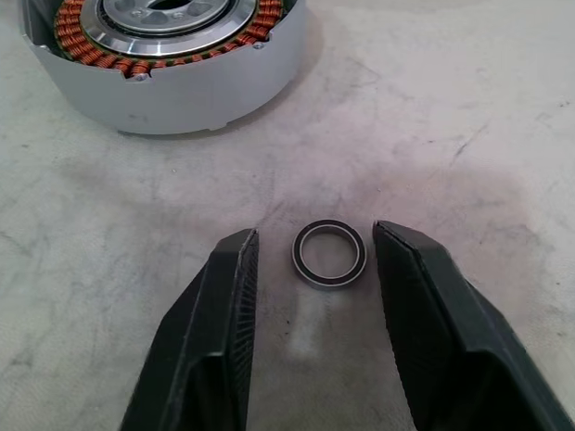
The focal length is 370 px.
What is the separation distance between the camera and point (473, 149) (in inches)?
4.91

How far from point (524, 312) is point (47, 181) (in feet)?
0.499

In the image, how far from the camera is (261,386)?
9.0cm

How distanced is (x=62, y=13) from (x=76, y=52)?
2.5 cm

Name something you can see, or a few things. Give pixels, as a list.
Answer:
- small black ring (329, 254)

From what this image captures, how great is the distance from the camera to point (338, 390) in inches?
3.53

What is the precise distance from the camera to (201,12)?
12.5cm

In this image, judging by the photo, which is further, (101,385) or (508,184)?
(508,184)

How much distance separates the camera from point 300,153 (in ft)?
0.410

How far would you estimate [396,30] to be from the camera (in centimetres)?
15.6

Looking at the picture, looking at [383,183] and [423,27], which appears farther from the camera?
[423,27]

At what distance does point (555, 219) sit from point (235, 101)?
4.12 inches

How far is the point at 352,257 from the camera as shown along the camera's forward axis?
106 millimetres

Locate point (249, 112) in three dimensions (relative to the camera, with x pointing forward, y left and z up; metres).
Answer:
(0.121, 0.013, 0.034)

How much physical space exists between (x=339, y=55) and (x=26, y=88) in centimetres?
12.7

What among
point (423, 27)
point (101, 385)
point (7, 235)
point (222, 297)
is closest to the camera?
point (222, 297)

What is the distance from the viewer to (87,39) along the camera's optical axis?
0.393ft

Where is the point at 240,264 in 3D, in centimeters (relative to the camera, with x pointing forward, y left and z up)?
(7.6, 1.0, -1.0)
